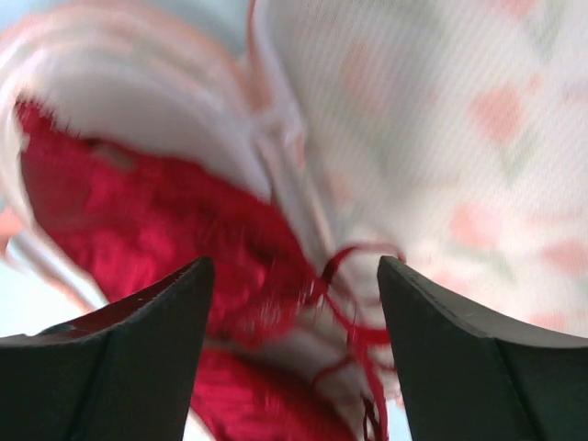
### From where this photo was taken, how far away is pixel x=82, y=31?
About 15.9 centimetres.

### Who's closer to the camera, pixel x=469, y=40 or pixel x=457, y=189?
Pixel x=469, y=40.

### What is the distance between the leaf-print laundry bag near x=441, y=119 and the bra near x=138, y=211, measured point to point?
About 15.1 centimetres.

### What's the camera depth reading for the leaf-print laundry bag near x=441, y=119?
About 16.1 centimetres.

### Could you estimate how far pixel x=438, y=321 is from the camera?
About 8.7 centimetres.

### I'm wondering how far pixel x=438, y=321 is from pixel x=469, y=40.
About 12.0 centimetres.

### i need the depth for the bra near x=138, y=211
About 18.0 centimetres.

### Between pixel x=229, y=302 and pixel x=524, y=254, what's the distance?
About 15.7 centimetres.

